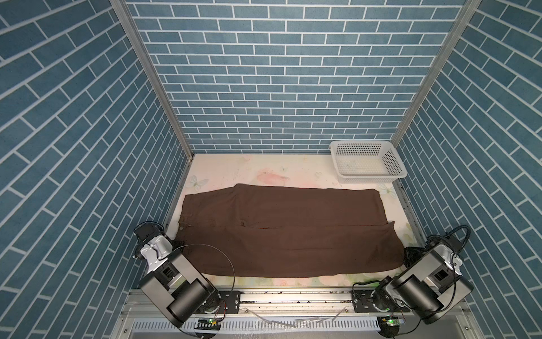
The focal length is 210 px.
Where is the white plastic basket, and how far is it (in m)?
(355, 161), 1.200 m
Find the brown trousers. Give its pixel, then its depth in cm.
(245, 230), 90.9 cm
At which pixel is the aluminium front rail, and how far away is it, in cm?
(297, 302), 76.6 cm
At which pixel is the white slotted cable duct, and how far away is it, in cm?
(227, 325), 71.2 cm
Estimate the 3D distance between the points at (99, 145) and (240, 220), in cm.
55.6
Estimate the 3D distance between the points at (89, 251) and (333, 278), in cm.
81.1
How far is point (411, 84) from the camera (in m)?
0.95
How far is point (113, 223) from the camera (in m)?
0.69
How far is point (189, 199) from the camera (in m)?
1.02
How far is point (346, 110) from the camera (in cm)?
104.6
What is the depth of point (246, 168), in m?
1.17
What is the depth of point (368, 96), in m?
0.99
